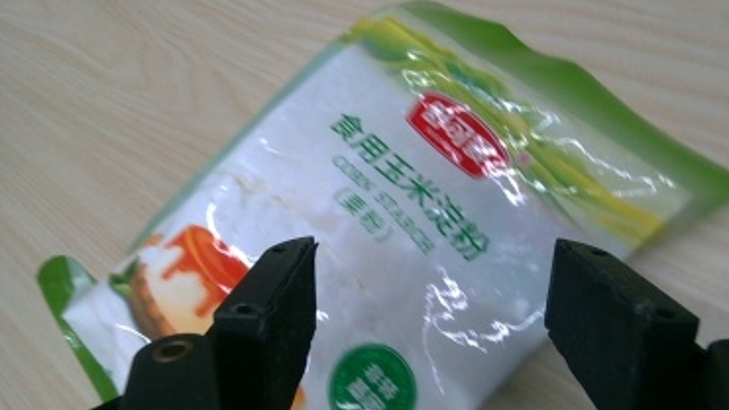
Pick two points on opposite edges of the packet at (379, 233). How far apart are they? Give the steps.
Real size ≈ 12.4 cm
Edge pixels: (275, 99), (496, 384)
Size in pixels = √((496 - 275)² + (384 - 99)²) = 361 px
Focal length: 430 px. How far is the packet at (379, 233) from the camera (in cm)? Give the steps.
Distance from the camera = focal length · real size / size in pixels = 430 · 12.4 / 361 = 14.8 cm
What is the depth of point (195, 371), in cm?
6.2
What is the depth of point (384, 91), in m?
0.154
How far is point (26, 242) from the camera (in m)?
0.209
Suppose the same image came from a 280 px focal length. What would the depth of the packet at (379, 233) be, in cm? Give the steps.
Distance from the camera = focal length · real size / size in pixels = 280 · 12.4 / 361 = 9.6 cm
